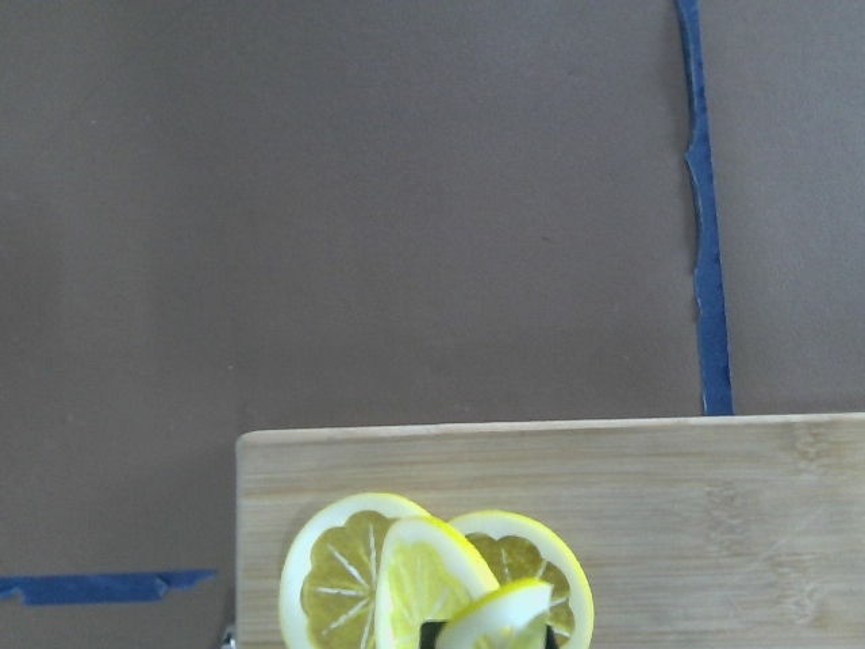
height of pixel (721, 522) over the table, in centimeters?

Its height is 1.7 centimetres.

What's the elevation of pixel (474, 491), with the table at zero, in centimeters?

Its height is 1.6 centimetres.

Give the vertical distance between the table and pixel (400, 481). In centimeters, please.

Its height is 1.5 centimetres.

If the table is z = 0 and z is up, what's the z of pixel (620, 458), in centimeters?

Its height is 1.6 centimetres.

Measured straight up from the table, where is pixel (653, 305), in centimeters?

It's 0.0 centimetres up.

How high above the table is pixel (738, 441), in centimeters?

It's 1.7 centimetres up.

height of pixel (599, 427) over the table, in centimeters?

Its height is 1.6 centimetres.

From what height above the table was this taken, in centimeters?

The camera is at 22.4 centimetres.

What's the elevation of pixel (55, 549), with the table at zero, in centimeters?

Its height is 0.0 centimetres.

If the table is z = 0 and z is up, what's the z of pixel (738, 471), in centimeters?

Its height is 1.7 centimetres.

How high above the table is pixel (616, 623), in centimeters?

It's 1.7 centimetres up.

